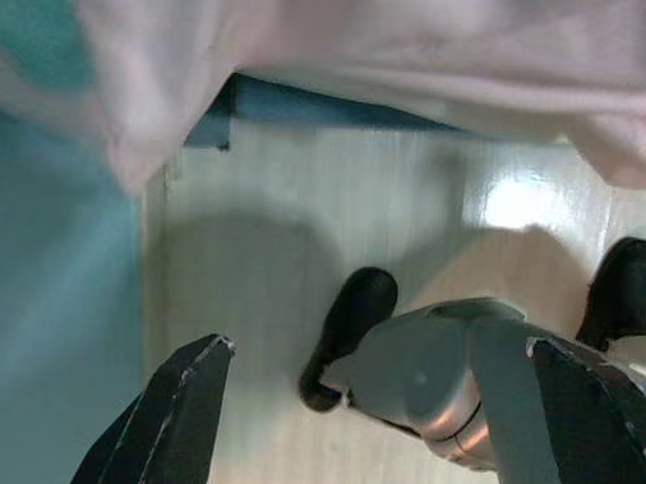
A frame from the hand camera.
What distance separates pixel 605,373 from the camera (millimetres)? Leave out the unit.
88
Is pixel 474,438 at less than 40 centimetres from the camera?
yes
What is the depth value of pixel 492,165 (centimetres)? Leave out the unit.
60.6
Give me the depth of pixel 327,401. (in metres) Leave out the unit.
0.606
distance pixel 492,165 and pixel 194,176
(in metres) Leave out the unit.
0.337
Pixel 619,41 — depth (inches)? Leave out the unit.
5.2
